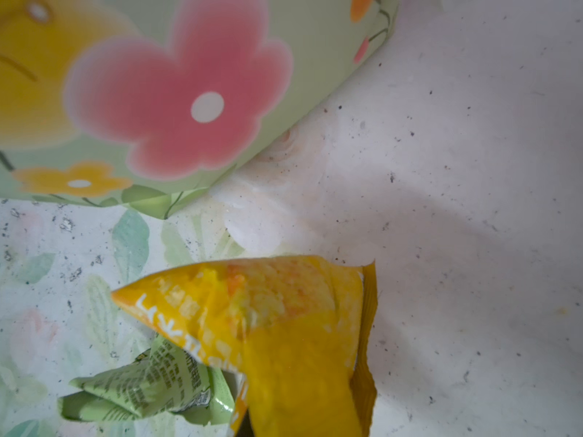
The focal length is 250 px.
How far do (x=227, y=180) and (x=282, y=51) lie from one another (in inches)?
3.61

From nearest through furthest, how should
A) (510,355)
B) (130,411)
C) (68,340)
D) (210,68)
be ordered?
(210,68)
(130,411)
(510,355)
(68,340)

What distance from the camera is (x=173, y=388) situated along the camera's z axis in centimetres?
13.1

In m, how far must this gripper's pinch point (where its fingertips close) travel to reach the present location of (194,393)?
0.090

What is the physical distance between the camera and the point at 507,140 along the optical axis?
0.519 ft

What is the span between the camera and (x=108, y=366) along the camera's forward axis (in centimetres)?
17.7

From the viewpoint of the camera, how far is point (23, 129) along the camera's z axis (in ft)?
0.244

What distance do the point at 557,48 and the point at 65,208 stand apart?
36.0 cm

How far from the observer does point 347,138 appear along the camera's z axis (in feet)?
0.560

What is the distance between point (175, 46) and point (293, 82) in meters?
0.060

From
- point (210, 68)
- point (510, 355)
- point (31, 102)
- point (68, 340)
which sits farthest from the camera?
point (68, 340)

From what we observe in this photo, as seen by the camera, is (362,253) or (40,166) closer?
(40,166)

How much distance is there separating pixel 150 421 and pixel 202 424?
0.047 m

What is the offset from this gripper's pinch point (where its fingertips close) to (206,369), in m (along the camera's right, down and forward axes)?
(-0.056, 0.036, 0.063)

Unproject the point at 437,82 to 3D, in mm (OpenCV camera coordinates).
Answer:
(99, -85, 167)

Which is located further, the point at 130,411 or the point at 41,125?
the point at 130,411

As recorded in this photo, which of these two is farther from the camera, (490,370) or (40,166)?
(490,370)

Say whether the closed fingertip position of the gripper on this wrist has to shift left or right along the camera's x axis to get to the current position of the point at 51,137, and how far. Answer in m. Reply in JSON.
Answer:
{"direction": "left", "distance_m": 0.077}

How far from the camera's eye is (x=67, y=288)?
0.613 feet

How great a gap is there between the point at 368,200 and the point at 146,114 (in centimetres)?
13.0

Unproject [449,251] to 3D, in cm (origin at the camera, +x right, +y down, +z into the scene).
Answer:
(10.2, 2.1, 15.5)

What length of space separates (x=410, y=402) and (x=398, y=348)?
0.032 metres

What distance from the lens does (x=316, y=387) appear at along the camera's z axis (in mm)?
61

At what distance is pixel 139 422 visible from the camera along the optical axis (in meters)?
0.170

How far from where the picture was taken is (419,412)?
14.7cm

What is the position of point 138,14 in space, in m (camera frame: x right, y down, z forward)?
(-0.041, -0.051, 0.069)

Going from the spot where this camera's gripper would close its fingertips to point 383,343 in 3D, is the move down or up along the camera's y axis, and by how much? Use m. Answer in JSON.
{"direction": "down", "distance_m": 0.021}
